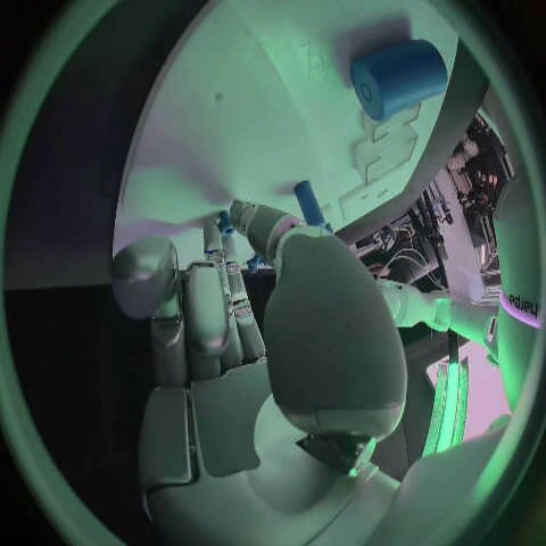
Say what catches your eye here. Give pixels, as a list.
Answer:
- blue cylinder [398, 79]

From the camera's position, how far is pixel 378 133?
0.09 metres

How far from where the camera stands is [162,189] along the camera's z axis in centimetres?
8.6

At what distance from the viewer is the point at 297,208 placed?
0.18 meters

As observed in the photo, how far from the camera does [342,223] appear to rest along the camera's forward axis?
29.8cm

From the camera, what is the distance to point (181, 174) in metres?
0.09

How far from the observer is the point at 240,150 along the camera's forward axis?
0.09 metres

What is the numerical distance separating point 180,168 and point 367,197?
26.6 centimetres

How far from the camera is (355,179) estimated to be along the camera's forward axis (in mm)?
166

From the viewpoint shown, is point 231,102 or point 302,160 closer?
point 231,102

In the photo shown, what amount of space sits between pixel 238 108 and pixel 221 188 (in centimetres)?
5.6

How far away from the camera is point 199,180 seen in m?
0.10

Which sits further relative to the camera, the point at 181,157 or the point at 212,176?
the point at 212,176

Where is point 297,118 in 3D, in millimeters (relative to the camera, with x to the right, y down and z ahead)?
(19, -83, 82)

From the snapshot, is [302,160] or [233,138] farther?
[302,160]

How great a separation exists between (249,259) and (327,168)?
0.626 feet

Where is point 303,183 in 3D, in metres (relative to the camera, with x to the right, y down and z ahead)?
(0.030, -0.064, 0.127)

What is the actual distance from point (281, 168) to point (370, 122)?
0.08 m
